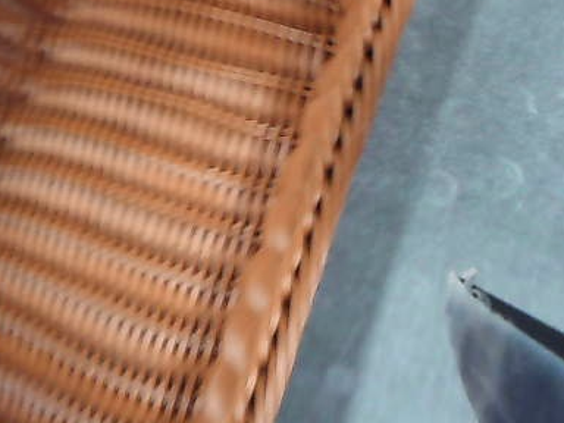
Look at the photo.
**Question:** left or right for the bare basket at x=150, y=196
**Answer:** The answer is left.

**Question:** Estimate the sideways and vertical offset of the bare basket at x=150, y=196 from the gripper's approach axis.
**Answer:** Move the gripper 1.3 inches to the left and 1.6 inches down.

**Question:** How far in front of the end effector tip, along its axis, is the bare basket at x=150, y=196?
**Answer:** 5.4 inches in the pointing direction.

